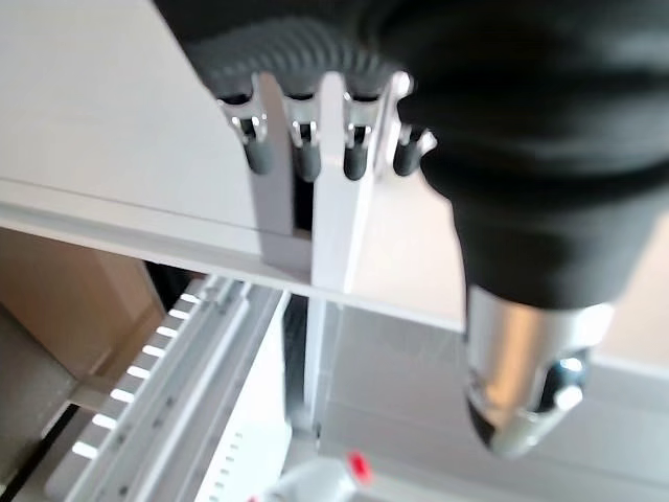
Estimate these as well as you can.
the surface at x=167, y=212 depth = 402mm.
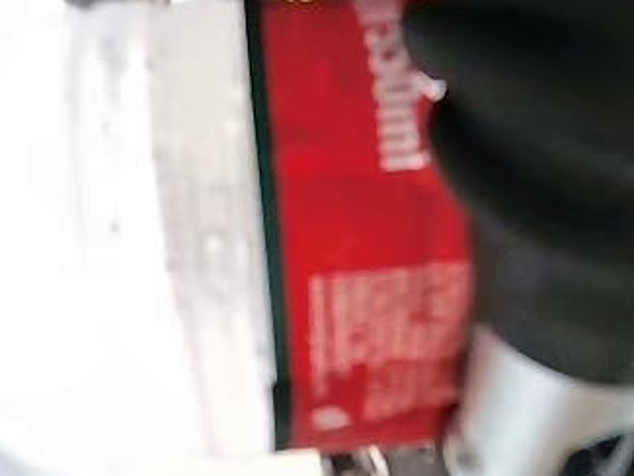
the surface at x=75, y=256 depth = 73mm.
